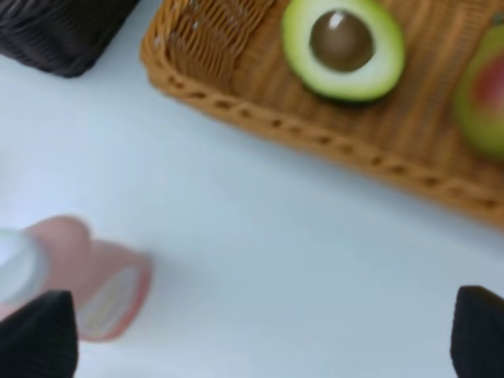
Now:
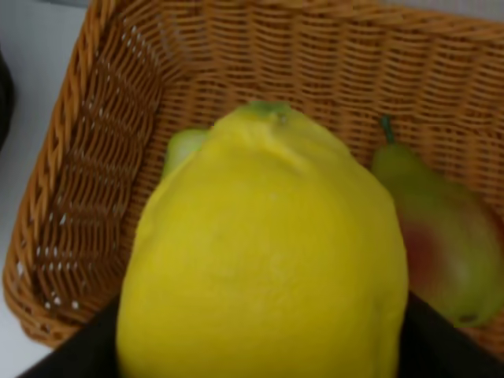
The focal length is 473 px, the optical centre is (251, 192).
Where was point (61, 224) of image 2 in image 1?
[193, 27]
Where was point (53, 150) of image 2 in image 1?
out of view
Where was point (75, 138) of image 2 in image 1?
out of view
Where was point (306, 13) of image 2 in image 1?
out of view
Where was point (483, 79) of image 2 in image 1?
out of view
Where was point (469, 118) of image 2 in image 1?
out of view
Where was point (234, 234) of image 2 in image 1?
out of view
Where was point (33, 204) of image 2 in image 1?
out of view
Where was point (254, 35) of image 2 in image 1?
out of view
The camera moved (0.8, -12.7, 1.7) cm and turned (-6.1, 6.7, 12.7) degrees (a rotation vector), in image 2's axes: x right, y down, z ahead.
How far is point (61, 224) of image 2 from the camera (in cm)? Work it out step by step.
Same point in image 1: (193, 27)
Lens distortion: small
With the camera's turn undone = (193, 27) rotated by (6.1, -6.7, -12.7) degrees = (89, -12)
Parallax in y = -12 - 224 = -236 px
Pixels from centre = -12 - 192 = -204 px
Depth = (focal length * move down - pixels from centre * move ahead) / parallax = (473 * (-12.7) - (-204) * 1.7) / (-236) = (-6007.1 - (-346.8)) / (-236) = -5660.3 / (-236) = 24.0 cm
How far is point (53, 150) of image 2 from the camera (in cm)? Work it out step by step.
Same point in image 1: out of view, so can't triangulate
Depth by eye: about 23.6 cm
